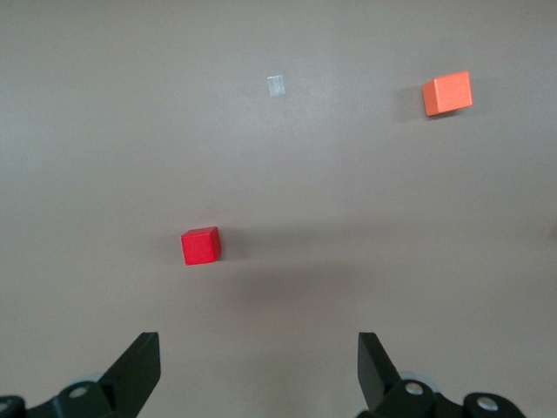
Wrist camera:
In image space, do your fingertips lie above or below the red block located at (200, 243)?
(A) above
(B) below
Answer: B
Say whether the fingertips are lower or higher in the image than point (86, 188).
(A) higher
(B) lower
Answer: B
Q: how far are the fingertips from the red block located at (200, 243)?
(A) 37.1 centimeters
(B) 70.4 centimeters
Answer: A
